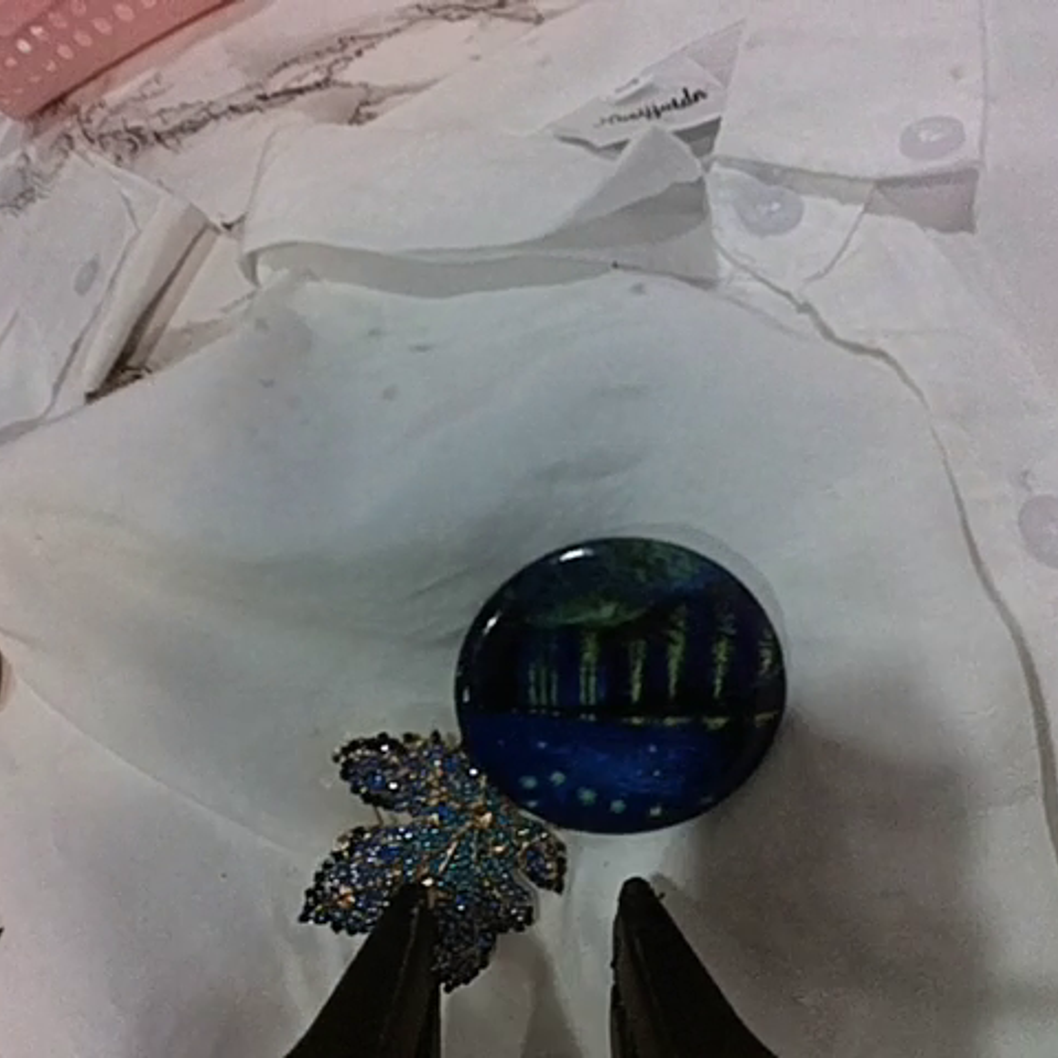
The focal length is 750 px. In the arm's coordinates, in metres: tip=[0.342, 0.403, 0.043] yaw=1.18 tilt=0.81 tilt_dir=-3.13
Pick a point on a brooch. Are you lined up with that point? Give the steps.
Brooch: at (457, 838)
Going straight down, the gripper lands at: (548, 898)
Offset right in the picture ≈ -0.014 m
Offset up in the picture ≈ 0.010 m
Picture right, in the arm's axes = (cos(yaw), sin(yaw)) = (cos(1.18), sin(1.18)) = (0.381, 0.925)
Picture up, in the arm's axes = (-sin(yaw), cos(yaw)) = (-0.925, 0.381)
Move = offset right × picture right + offset up × picture up = -0.014 × (0.381, 0.925) + 0.010 × (-0.925, 0.381) = (-0.015, -0.009) m
Target = tip + move = (0.342, 0.403) + (-0.015, -0.009) = (0.327, 0.394) m
Length of the move = √((-0.015)² + (-0.009)²) = 0.017 m
Lined up (within 0.02 m)? 0.017 < 0.02, so yes
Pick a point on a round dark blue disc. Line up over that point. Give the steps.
Round dark blue disc: at (620, 673)
Going straight down, the gripper lands at: (548, 898)
Offset right in the picture ≈ 0.014 m
Offset up in the picture ≈ 0.033 m
Picture right, in the arm's axes = (cos(yaw), sin(yaw)) = (cos(1.18), sin(1.18)) = (0.381, 0.925)
Picture up, in the arm's axes = (-sin(yaw), cos(yaw)) = (-0.925, 0.381)
Move = offset right × picture right + offset up × picture up = 0.014 × (0.381, 0.925) + 0.033 × (-0.925, 0.381) = (-0.025, 0.026) m
Target = tip + move = (0.342, 0.403) + (-0.025, 0.026) = (0.317, 0.429) m
Length of the move = √((-0.025)² + 0.026²) = 0.036 m
Lined up already (within 0.02 m)? 0.036 ≥ 0.02, so no
